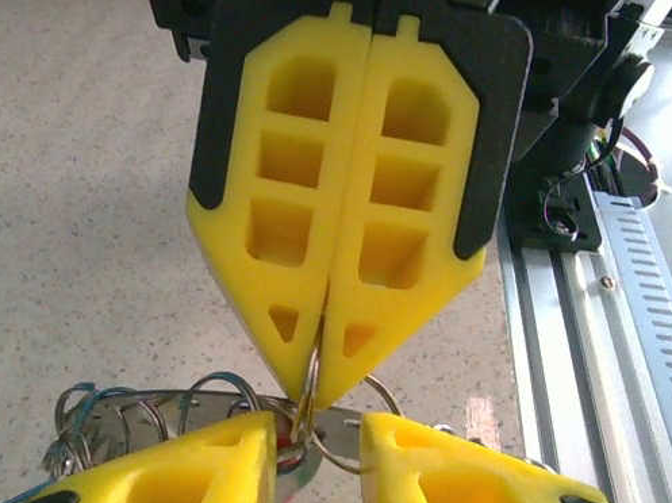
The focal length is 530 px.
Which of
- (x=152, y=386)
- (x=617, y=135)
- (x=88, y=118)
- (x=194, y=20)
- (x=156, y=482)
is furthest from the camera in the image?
(x=88, y=118)

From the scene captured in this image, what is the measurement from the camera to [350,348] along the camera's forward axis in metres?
0.09

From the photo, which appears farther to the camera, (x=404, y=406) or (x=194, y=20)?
(x=404, y=406)

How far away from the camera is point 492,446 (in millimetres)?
313

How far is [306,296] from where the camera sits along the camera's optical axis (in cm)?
8.5

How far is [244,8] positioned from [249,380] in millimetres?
272

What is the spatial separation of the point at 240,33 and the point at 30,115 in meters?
0.48

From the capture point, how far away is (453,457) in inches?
2.88

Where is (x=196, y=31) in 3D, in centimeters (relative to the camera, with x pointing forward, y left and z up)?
(12.4, 3.3, 5.3)

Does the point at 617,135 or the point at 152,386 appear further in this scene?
the point at 617,135

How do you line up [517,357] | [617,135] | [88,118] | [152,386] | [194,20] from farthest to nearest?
[88,118] → [617,135] → [517,357] → [152,386] → [194,20]

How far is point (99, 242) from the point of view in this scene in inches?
15.11

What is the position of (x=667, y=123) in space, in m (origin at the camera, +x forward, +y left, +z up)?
(0.535, -0.329, 0.127)

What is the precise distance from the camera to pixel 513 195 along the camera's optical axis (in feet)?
1.42

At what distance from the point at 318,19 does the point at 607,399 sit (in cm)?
33.3

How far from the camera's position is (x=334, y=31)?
84mm

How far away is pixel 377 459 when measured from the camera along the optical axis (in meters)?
0.07

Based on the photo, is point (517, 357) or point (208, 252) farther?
point (517, 357)

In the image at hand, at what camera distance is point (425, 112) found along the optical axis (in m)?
0.09

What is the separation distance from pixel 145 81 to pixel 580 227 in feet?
1.39

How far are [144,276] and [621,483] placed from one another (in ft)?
1.07

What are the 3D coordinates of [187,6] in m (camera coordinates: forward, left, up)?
(0.116, 0.033, 0.055)

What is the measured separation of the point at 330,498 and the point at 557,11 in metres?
0.26
